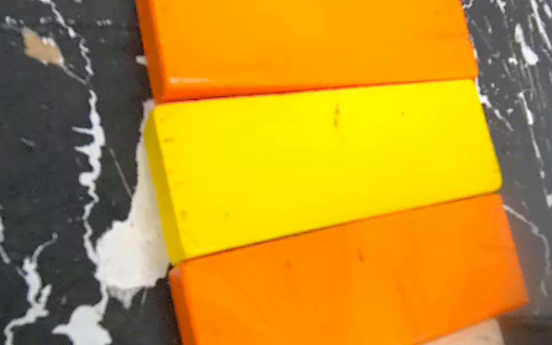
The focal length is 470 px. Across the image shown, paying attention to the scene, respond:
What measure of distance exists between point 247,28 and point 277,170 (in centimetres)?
3.2

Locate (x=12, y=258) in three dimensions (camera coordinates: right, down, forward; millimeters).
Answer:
(-52, 16, 89)

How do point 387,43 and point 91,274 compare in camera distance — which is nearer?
point 91,274

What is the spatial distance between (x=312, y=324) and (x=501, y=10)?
13.3cm

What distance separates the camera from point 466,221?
114 mm

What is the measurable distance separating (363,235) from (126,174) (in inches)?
2.11

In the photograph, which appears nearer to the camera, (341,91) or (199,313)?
(199,313)

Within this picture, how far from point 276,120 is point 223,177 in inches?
0.68

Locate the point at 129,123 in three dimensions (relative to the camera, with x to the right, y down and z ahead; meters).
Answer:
(-0.033, -0.010, 0.106)

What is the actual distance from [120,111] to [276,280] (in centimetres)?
5.0

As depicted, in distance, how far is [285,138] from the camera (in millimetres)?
101

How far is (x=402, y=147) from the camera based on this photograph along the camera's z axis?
0.370ft

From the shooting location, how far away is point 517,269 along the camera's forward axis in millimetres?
117

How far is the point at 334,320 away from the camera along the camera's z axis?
0.09 meters

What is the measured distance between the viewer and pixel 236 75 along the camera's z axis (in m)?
0.10

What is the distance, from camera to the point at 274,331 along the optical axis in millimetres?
88

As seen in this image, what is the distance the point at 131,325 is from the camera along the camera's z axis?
0.09 m

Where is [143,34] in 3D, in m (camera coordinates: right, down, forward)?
(-0.030, -0.028, 0.109)

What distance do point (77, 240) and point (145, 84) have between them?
3.7 cm

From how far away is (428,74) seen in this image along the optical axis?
126 millimetres

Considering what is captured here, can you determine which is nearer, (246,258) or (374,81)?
(246,258)
